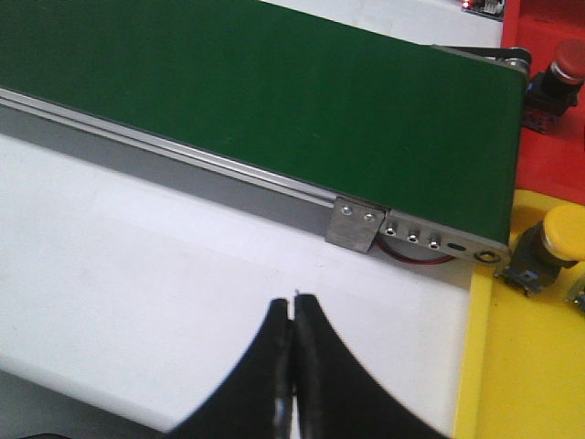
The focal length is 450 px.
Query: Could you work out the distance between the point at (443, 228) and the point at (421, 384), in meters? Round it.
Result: 0.11 meters or so.
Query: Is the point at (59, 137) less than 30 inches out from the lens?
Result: Yep
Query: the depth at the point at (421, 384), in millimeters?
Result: The point at (421, 384) sits about 305 millimeters away.
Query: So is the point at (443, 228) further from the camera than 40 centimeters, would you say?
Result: Nope
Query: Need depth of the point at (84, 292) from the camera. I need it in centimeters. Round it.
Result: 32 centimeters.
